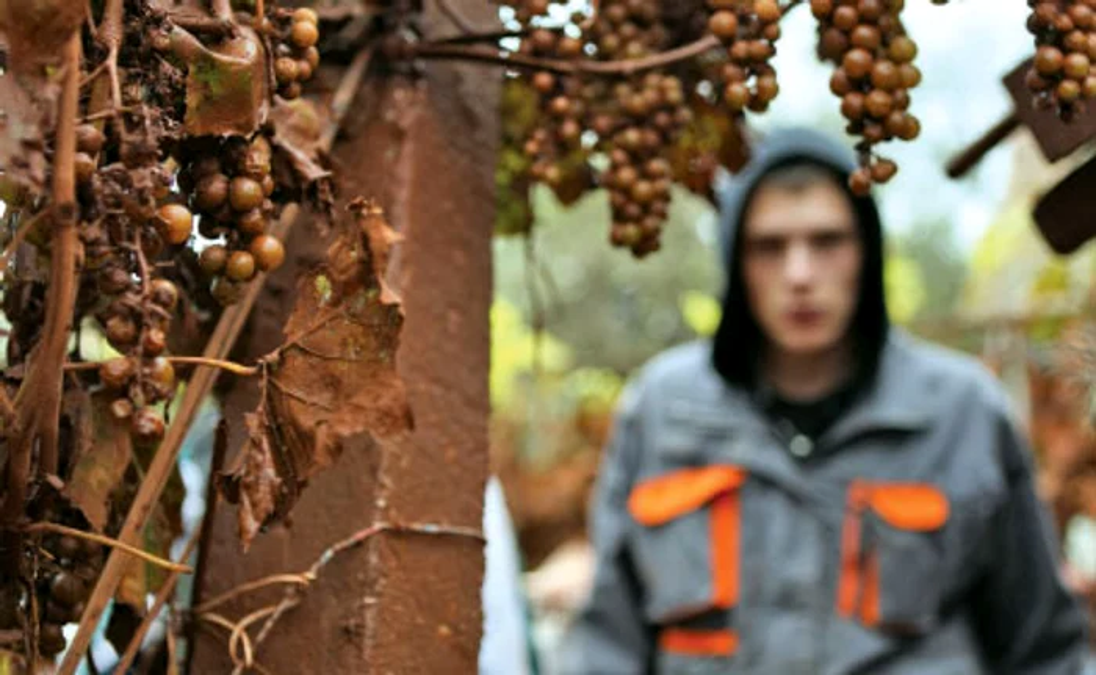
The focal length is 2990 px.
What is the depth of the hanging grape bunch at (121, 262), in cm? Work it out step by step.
Edges: (122, 140), (144, 436)
Real span: about 12.4 cm
Span in the image = sqrt((144 - 122)^2 + (436 - 140)^2) = 297 px
Depth = focal length * real span / span in the image = 2990 * 12.4 / 297 = 124.8 cm
